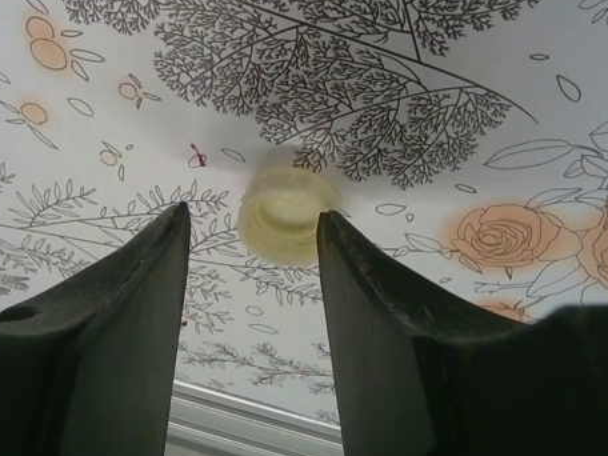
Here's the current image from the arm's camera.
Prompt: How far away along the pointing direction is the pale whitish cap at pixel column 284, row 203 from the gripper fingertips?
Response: 0.009 m

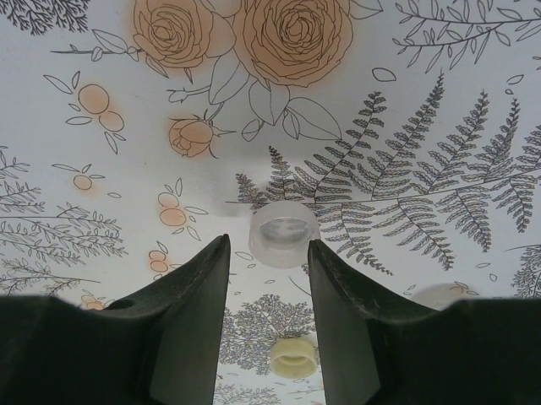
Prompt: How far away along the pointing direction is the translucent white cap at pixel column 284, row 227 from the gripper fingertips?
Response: 0.007 m

